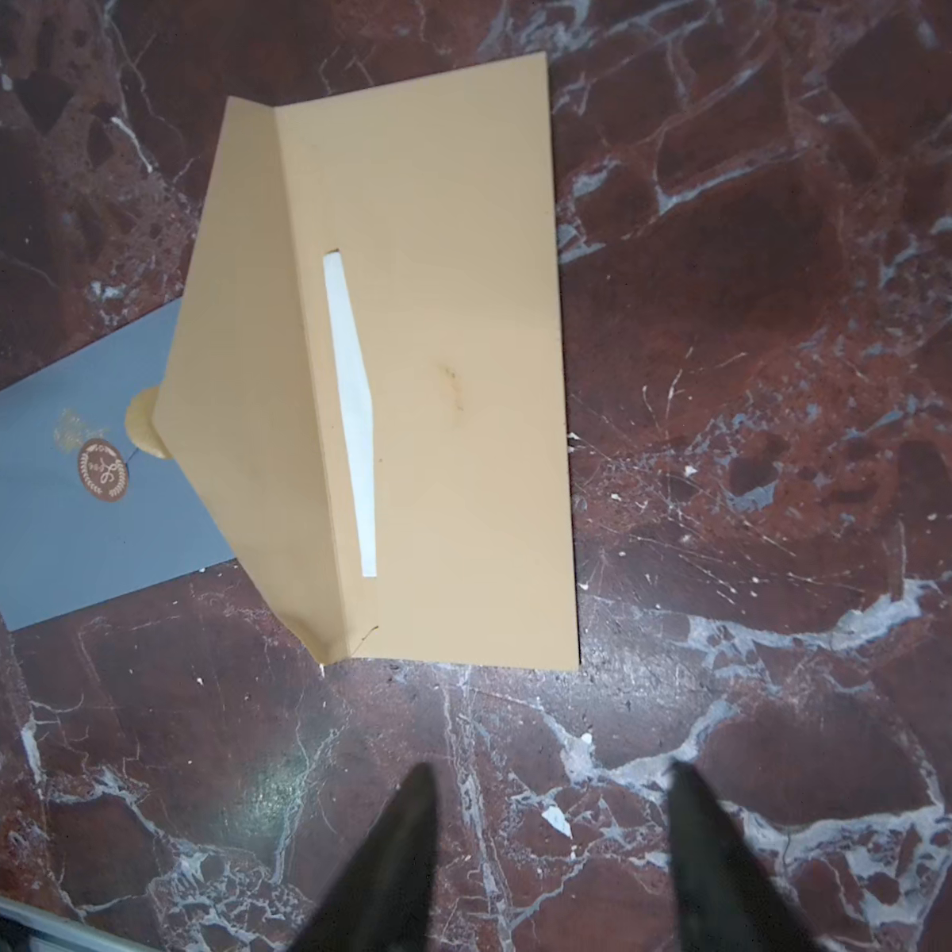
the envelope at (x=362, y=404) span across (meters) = 0.15
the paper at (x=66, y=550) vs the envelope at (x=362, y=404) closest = envelope
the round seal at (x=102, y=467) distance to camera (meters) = 0.27
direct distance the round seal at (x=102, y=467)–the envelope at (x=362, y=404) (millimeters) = 147
